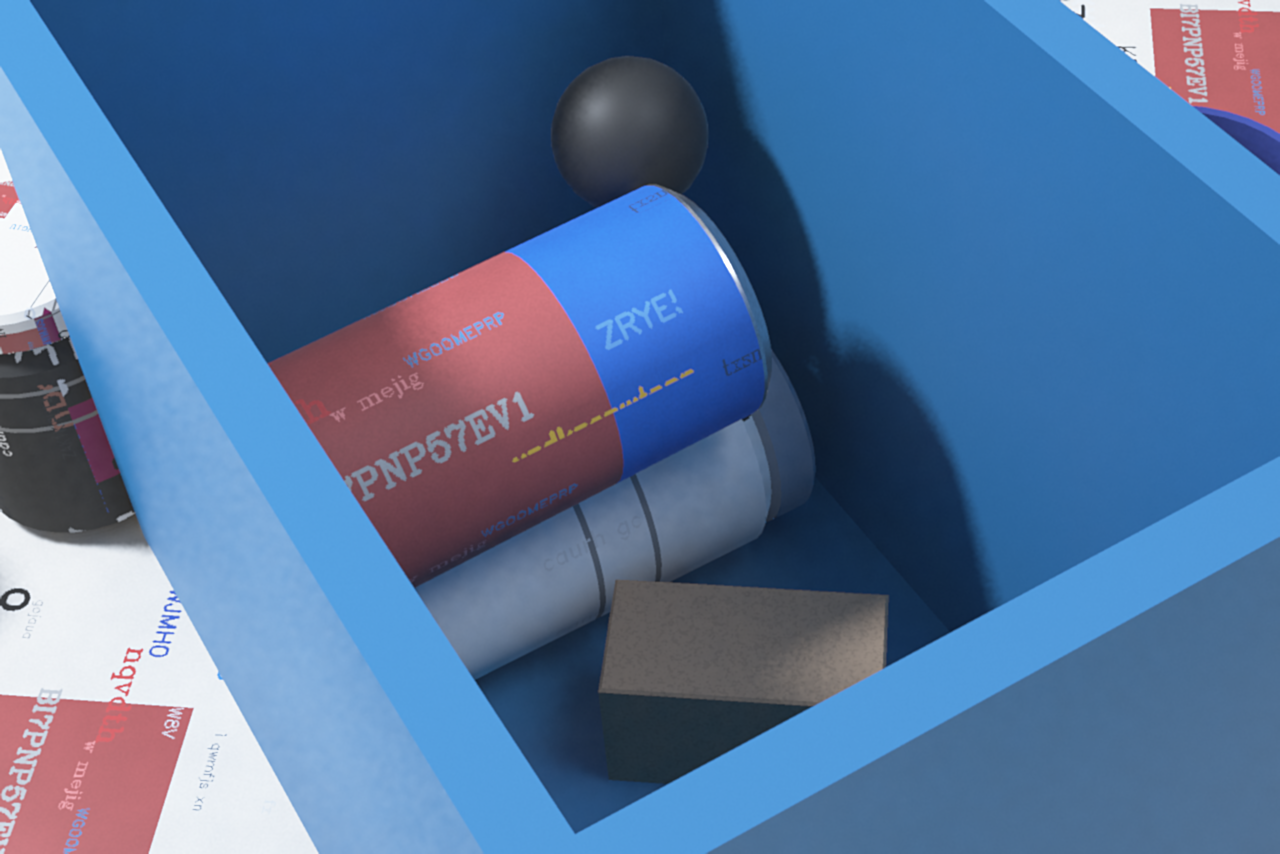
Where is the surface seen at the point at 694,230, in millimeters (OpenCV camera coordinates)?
(14, -49, 509)

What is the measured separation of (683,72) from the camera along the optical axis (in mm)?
595

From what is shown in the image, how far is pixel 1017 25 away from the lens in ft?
1.415

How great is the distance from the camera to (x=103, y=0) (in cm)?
49.3

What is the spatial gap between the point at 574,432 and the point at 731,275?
0.056 metres

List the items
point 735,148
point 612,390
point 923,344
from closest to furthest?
1. point 612,390
2. point 923,344
3. point 735,148

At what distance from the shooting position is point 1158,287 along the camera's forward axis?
1.394 ft

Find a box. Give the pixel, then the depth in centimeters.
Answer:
(723, 667), 53.6 centimeters

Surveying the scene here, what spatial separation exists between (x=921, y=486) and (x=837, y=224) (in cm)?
7.8

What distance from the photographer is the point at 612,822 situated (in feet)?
1.010

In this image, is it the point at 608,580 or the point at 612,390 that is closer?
the point at 612,390

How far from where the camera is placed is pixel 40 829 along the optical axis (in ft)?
1.865

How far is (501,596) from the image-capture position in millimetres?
548

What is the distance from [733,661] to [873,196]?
0.414 ft

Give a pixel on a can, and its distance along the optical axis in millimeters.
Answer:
(535,378), 491 millimeters

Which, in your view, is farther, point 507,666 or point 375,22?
point 507,666

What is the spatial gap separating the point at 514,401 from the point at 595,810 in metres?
0.133

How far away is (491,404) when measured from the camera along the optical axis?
0.487 m

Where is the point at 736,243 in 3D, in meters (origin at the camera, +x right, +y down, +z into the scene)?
(0.029, -0.055, 0.613)
